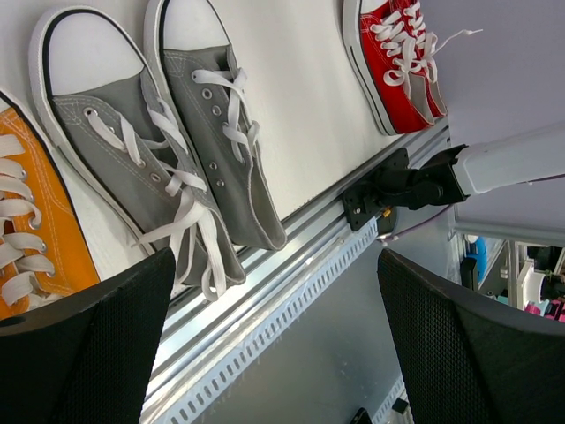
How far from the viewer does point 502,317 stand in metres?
0.07

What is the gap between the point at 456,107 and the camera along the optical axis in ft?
2.42

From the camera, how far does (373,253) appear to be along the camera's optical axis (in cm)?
61.1

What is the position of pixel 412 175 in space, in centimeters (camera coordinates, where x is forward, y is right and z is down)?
(52.4, 19.6, -5.8)

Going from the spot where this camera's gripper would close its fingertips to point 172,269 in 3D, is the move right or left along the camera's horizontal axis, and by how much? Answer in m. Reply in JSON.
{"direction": "left", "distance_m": 0.041}

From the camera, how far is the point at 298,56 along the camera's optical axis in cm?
44.2

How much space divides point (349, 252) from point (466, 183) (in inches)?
7.84

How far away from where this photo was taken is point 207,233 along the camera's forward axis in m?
0.28

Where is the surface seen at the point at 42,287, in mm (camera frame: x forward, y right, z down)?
(211, -148, 45)

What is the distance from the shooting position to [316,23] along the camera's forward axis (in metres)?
0.46

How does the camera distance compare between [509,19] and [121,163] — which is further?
[509,19]

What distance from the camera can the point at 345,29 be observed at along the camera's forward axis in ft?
1.59

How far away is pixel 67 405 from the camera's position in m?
0.07

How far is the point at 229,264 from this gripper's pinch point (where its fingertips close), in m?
0.17

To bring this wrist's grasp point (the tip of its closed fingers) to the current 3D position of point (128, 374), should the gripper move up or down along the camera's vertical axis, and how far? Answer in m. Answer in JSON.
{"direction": "down", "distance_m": 0.027}

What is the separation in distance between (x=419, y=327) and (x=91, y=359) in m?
0.09

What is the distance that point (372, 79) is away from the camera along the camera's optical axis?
521 mm

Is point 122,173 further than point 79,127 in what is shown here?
Yes

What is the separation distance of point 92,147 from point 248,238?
0.16 meters

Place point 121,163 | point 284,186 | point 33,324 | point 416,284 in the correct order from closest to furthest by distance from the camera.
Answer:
point 33,324
point 416,284
point 121,163
point 284,186

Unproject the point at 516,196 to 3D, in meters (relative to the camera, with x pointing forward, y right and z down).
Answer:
(0.740, 0.502, -0.037)

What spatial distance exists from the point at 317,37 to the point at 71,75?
326 mm

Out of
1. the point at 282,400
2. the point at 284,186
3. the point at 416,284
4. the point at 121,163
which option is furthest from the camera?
the point at 282,400

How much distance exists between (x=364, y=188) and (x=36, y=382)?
0.53 meters

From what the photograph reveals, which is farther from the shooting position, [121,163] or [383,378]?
[383,378]

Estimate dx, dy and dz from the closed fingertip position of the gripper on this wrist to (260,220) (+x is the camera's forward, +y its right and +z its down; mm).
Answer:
(191, -19, -12)

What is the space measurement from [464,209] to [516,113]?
24.7 centimetres
